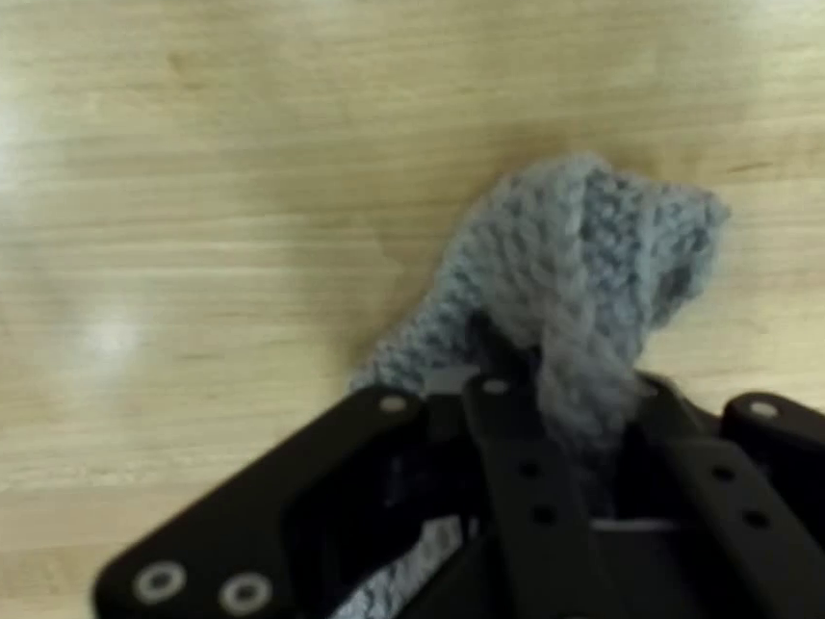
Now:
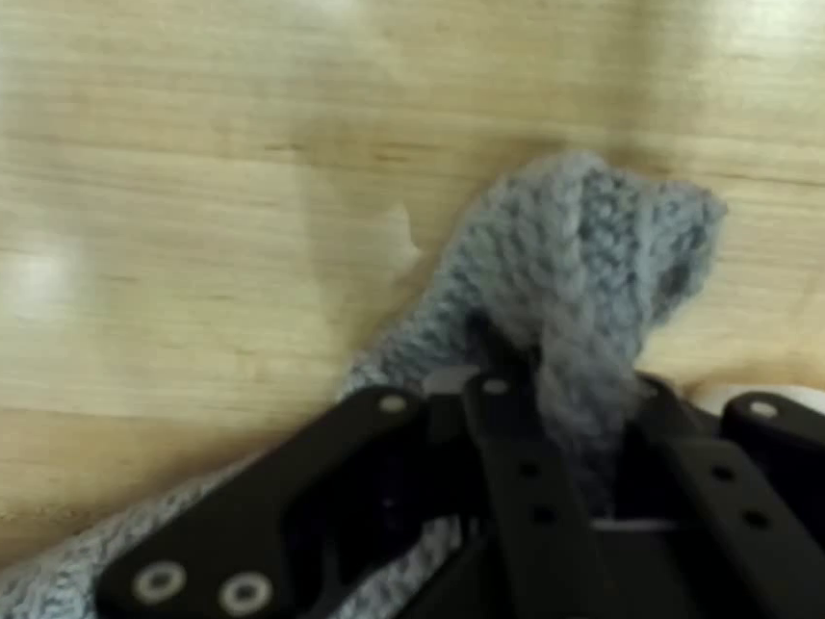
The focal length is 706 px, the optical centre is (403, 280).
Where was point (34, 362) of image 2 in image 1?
hidden
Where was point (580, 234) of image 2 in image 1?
moved
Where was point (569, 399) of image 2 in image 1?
on the gripper
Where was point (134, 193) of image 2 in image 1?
hidden
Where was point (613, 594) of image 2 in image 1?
on the gripper
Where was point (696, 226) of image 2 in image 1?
moved
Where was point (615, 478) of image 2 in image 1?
on the gripper
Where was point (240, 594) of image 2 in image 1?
on the gripper
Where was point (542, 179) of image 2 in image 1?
moved
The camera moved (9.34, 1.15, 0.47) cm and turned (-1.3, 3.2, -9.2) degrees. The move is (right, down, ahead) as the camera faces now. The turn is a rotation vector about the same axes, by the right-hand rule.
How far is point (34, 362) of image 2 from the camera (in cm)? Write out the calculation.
Match in image 1: hidden, so can't triangulate
Estimated depth ~ 18.6 cm
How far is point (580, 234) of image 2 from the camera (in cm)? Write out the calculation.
Match in image 1: it moved, so can't triangulate
Estimated depth ~ 13.1 cm
